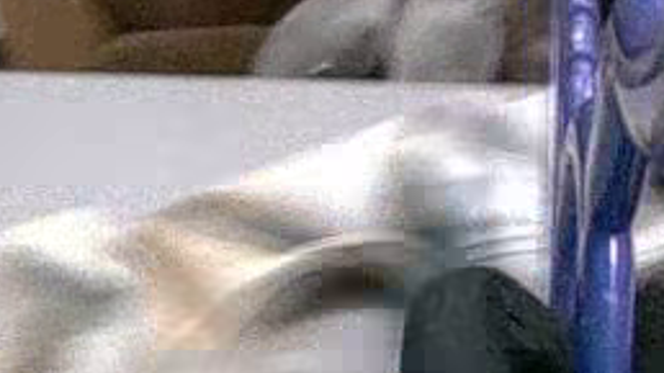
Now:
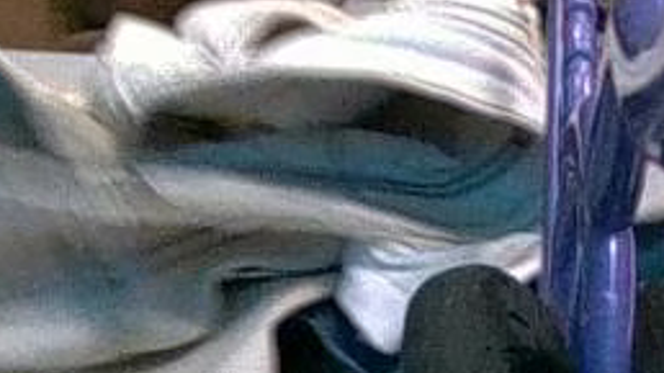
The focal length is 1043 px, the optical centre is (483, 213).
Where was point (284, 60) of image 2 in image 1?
out of view
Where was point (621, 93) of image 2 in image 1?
on the gripper
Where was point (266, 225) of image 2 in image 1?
out of view
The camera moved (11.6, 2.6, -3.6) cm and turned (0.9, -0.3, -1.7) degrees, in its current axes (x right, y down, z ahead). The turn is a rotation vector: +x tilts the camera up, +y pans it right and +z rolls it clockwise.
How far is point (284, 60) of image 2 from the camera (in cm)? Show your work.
In image 1: out of view, so can't triangulate
Depth by eye ~ 29.9 cm
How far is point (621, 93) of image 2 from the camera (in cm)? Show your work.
In image 1: it moves with the camera, so can't triangulate
Depth by eye ~ 6.7 cm
